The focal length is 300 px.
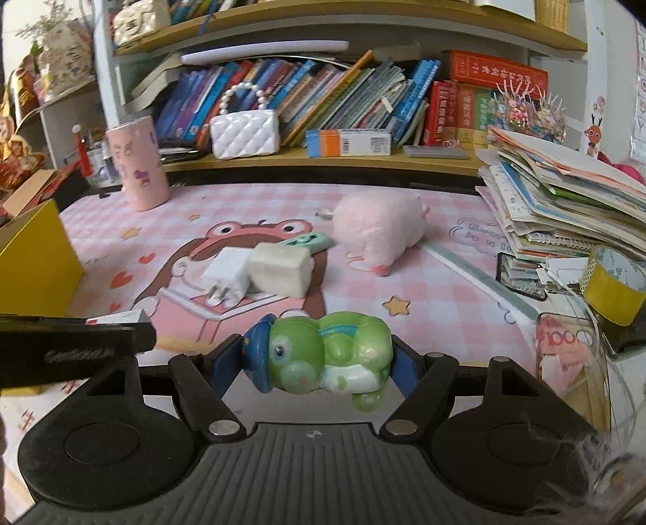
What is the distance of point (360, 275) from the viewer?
12.11 inches

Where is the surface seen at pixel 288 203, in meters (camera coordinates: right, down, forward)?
(-0.038, -0.099, 0.450)

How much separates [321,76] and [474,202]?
355 mm

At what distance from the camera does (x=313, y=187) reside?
1.621ft

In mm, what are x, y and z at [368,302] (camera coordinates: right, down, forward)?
(51, 31, 277)

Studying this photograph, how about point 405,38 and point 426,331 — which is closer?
point 426,331

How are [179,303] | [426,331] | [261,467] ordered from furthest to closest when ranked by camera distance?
[179,303], [426,331], [261,467]

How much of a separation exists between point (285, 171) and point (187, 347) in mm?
385

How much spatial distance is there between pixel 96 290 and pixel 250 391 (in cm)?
25.6

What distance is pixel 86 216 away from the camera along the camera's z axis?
50.8 cm

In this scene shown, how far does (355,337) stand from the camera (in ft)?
0.41

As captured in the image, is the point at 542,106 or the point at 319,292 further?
the point at 542,106

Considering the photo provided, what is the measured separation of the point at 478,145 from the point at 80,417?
0.70 m

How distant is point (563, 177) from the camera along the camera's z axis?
221 mm

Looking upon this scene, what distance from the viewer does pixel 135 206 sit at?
1.556 feet

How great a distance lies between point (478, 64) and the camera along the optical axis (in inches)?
15.96

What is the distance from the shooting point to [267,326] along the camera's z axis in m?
0.13
